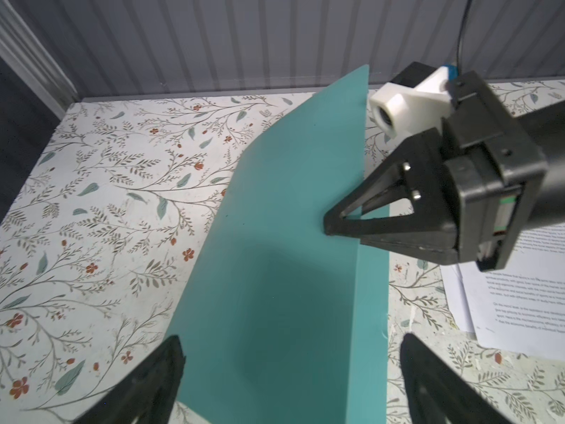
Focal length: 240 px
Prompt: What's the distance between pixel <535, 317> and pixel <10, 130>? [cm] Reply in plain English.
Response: The vector from pixel <535, 317> to pixel <10, 130> has a length of 84.1 centimetres.

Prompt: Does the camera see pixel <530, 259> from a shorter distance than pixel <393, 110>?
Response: Nope.

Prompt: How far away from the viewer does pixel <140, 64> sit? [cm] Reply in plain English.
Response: Pixel <140, 64> appears at a camera distance of 49.5 centimetres.

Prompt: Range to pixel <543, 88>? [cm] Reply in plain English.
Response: Relative to the camera, pixel <543, 88> sits at a depth of 49.2 centimetres.

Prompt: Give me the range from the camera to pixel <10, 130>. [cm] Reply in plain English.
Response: In camera coordinates, pixel <10, 130> has a depth of 43.4 centimetres.

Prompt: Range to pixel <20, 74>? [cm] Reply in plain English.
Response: The distance from the camera to pixel <20, 74> comes out to 45.3 centimetres.

